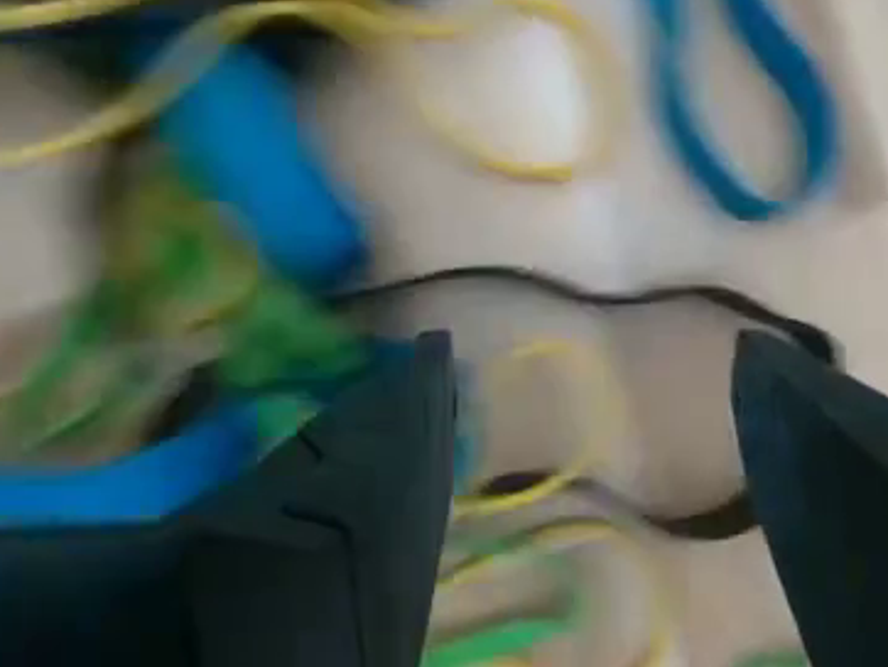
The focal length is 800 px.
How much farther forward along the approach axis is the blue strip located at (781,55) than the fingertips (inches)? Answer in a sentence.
Along where the gripper points, the separation between its tips and the blue strip located at (781,55) is 4.5 inches.

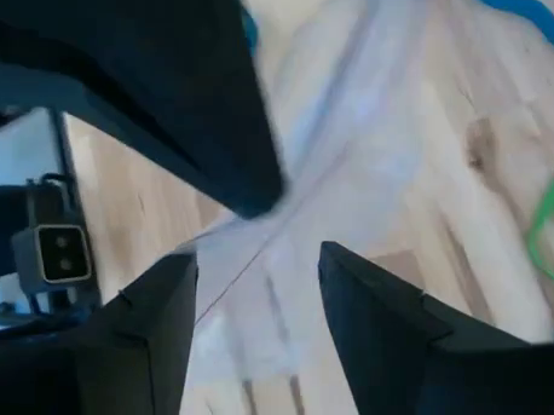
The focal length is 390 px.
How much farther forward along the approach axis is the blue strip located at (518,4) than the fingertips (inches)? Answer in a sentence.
Along where the gripper points, the separation between its tips and the blue strip located at (518,4) is 5.5 inches.

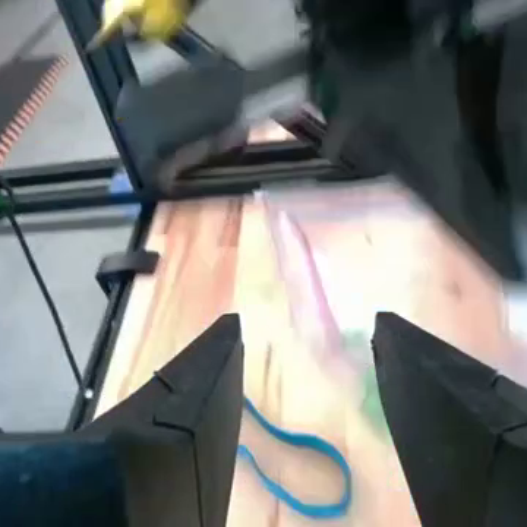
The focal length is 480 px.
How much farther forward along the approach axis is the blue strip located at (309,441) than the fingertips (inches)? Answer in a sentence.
Along where the gripper points, the separation between its tips and the blue strip located at (309,441) is 6.2 inches.

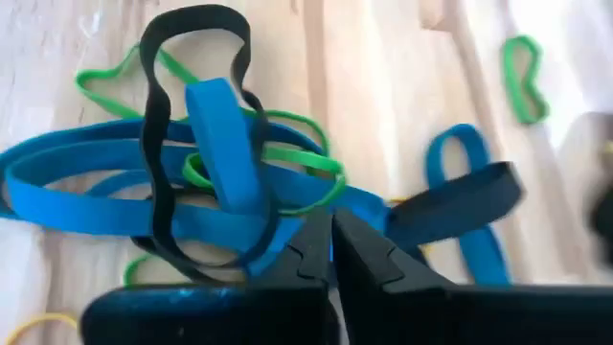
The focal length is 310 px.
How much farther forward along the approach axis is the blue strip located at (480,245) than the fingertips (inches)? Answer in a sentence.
Along where the gripper points, the separation between its tips and the blue strip located at (480,245) is 2.1 inches.

